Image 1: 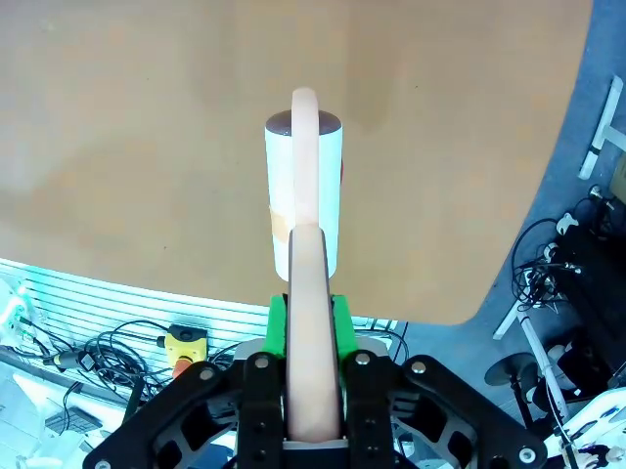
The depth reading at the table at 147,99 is 13.3 inches.
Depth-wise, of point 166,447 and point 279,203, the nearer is point 166,447.
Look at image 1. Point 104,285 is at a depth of 23.7 inches.
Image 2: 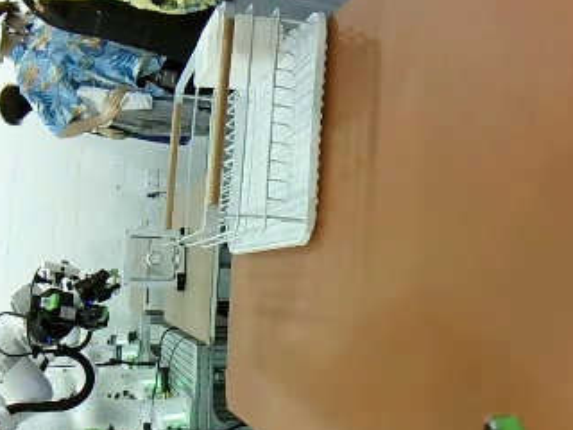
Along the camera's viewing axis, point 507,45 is 18.7 inches out.
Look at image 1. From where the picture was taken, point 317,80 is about 13.1 inches away.
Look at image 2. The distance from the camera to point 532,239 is 16.8 inches.
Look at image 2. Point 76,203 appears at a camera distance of 192.9 inches.
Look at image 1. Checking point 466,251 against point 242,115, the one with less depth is point 242,115.
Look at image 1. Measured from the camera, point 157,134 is 14.3 inches away.
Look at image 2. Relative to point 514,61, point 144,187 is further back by 188.5 inches.
